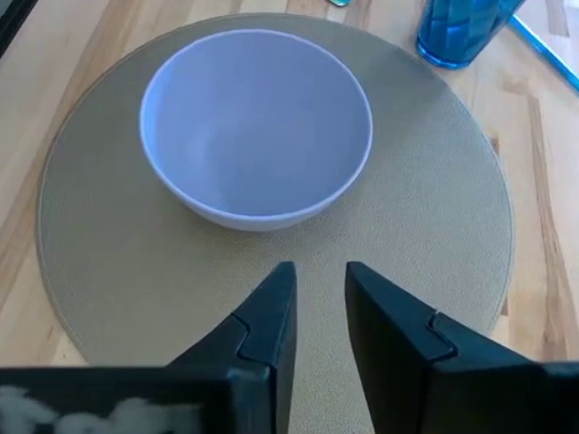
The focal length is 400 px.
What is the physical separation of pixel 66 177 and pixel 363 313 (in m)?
0.29

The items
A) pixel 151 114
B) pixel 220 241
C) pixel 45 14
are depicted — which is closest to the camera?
pixel 151 114

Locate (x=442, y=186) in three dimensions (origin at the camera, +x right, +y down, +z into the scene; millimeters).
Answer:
(129, -26, 338)

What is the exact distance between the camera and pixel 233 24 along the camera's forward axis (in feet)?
1.28

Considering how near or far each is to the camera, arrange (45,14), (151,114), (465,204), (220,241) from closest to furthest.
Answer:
(151,114), (220,241), (465,204), (45,14)

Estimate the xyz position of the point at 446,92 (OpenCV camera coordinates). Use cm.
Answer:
(14.9, -11.9, 38.0)

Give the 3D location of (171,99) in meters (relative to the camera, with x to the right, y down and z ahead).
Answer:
(-0.081, -0.081, 0.276)

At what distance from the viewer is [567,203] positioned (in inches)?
13.55

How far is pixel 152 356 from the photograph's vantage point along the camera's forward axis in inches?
10.40

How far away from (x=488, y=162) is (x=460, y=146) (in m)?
0.03

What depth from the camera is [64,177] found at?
309 millimetres

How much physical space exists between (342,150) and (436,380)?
0.780ft

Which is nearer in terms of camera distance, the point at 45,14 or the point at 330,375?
the point at 330,375

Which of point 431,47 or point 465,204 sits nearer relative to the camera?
point 465,204

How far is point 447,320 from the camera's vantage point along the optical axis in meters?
0.07

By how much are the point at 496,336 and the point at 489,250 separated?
67 mm

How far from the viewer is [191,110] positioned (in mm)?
295

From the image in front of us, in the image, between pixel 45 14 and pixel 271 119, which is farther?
pixel 45 14

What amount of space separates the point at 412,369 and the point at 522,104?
0.40 metres

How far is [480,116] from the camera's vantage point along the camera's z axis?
373 mm

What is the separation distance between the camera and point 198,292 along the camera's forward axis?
28.4cm

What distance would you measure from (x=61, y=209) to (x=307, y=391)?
22.0cm

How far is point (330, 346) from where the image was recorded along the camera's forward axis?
277mm
